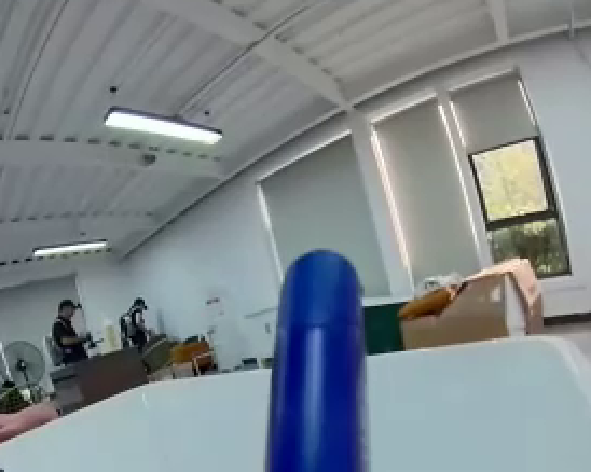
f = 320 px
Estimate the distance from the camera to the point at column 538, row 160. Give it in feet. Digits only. 9.6
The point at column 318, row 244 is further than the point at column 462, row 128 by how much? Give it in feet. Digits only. 2.9
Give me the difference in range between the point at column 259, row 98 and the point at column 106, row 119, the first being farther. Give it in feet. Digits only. 3.3
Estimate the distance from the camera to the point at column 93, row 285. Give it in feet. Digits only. 17.2
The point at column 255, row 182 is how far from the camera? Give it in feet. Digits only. 15.6
